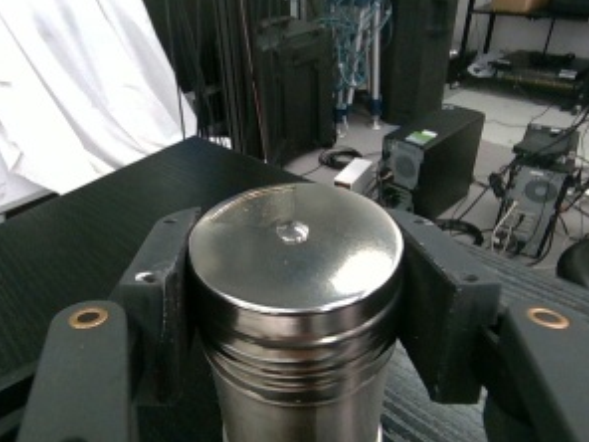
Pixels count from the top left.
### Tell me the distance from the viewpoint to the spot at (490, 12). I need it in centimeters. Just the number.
262.6

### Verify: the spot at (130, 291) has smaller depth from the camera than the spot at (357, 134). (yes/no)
Yes

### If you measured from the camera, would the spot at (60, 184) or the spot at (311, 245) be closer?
spot at (311, 245)

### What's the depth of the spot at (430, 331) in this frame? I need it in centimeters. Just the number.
7.8

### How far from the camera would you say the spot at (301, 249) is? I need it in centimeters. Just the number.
7.6

